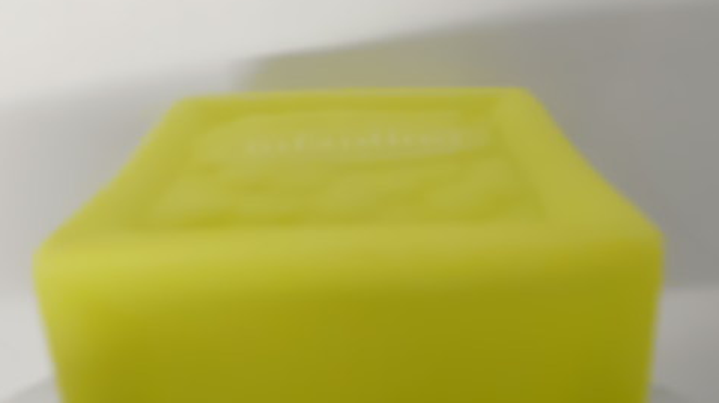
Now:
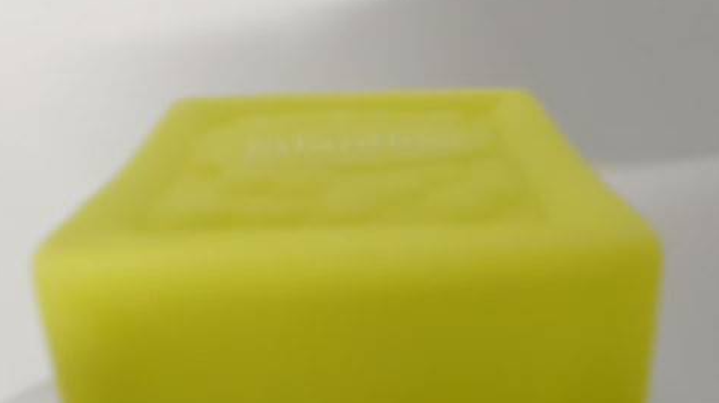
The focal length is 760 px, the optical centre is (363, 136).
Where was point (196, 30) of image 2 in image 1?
[110, 87]
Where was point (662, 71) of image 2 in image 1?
out of view
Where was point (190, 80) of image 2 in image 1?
[103, 158]
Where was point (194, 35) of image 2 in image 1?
[108, 93]
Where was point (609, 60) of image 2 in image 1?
out of view
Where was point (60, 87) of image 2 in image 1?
out of view
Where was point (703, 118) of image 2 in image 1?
out of view
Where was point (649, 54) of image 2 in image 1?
out of view
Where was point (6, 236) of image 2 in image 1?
out of view
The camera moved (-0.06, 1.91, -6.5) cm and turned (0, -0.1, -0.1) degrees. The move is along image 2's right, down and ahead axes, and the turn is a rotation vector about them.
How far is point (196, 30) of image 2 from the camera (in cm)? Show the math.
Match in image 1: (110, 87)
Lens distortion: small
Without the rotation = (110, 87) rotated by (0, 0.1, 0.1) degrees = (112, 87)
Shift in x = 112 - 196 = -84 px
Pixels from centre = 112 - 363 = -251 px
Depth = (focal length × move right - pixels from centre × move ahead) / shift = (760 × (-0.06) - (-251) × (-6.5)) / (-84) = (-45.6 - 1631.5) / (-84) = -1677.1 / (-84) = 20.0 cm
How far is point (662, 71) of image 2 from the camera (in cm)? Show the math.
Match in image 1: out of view, so can't triangulate
Depth by eye ≈ 20.1 cm
